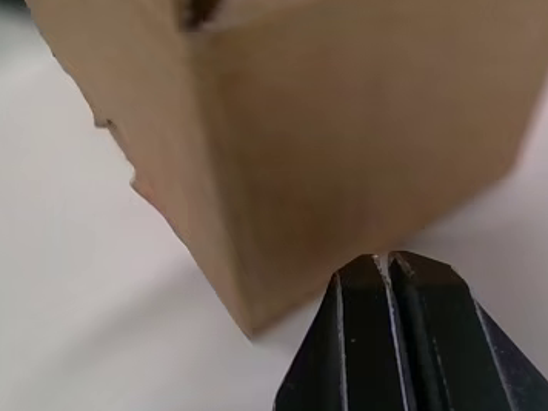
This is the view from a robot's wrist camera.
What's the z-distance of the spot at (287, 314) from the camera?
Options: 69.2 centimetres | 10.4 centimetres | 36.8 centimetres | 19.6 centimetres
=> 10.4 centimetres
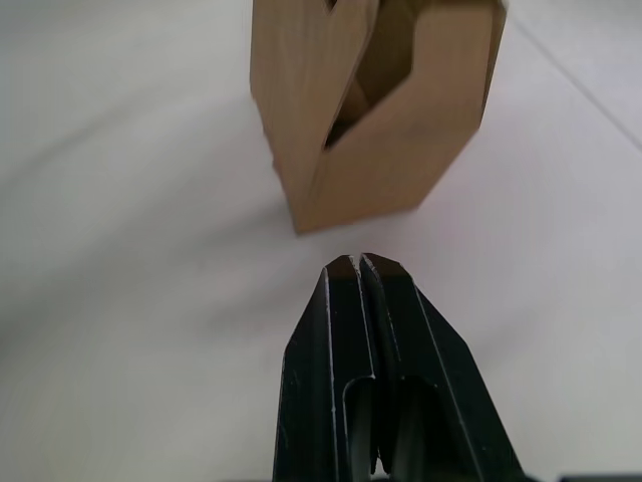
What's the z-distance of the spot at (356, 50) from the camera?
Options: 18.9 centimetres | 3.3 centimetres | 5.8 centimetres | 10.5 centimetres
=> 10.5 centimetres
